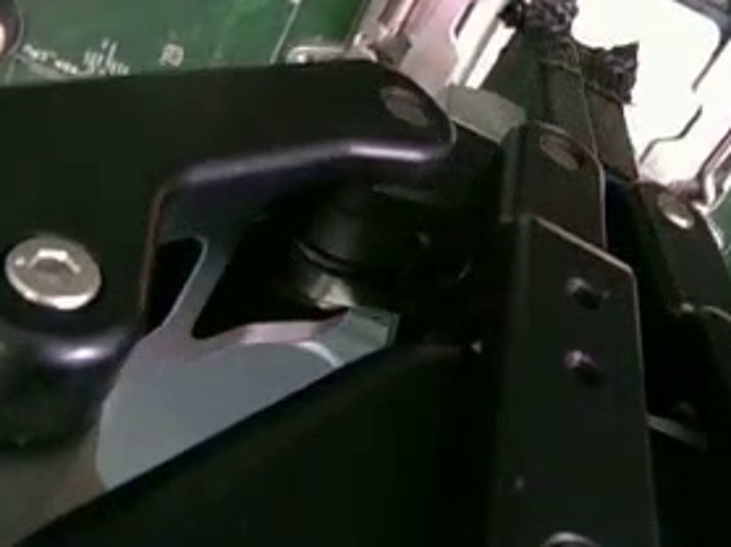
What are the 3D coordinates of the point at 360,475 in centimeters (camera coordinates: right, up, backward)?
(0.0, -1.4, -7.5)

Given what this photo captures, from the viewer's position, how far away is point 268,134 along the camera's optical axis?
0.322 feet

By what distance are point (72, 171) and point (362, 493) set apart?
34 millimetres

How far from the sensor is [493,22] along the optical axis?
7.46 inches

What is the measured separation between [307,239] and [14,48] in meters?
0.133

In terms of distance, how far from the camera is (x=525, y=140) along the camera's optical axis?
11.8 cm

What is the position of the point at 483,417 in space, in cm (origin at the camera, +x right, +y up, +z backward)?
(0.9, -1.0, -7.7)

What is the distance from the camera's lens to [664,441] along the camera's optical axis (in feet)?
0.297

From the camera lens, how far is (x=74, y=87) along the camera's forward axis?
93 millimetres

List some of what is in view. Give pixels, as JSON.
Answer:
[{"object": "chip socket", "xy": [622, 30]}]

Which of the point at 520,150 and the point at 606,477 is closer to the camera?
the point at 606,477

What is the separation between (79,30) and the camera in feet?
0.696

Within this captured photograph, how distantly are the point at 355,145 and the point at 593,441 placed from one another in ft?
0.141

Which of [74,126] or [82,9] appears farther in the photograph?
[82,9]

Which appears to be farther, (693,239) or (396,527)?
(693,239)

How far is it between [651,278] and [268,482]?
0.055m

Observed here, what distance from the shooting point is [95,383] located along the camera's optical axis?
2.92 inches

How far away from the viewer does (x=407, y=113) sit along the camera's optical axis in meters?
0.115
